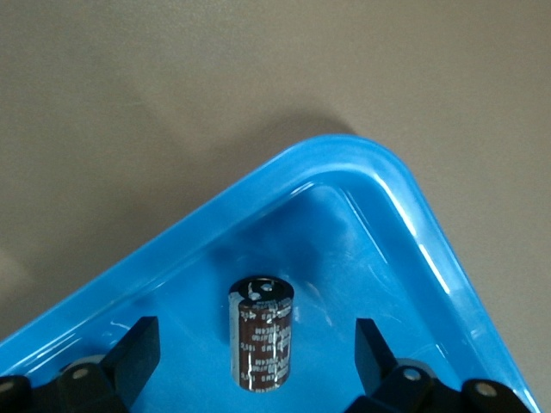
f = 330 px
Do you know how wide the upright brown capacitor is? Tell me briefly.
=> Around 3 cm across.
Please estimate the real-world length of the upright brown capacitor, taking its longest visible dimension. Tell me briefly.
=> Roughly 5 cm.
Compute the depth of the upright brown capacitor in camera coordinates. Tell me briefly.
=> 14 cm from the camera.
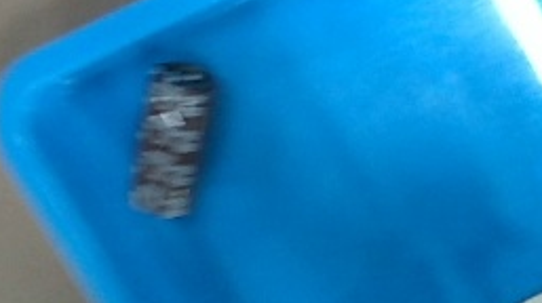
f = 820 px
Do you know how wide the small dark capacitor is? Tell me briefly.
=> Around 3 cm across.
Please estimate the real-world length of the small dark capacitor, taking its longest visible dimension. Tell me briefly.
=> Roughly 7 cm.
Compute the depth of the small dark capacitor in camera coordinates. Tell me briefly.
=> 34 cm from the camera.
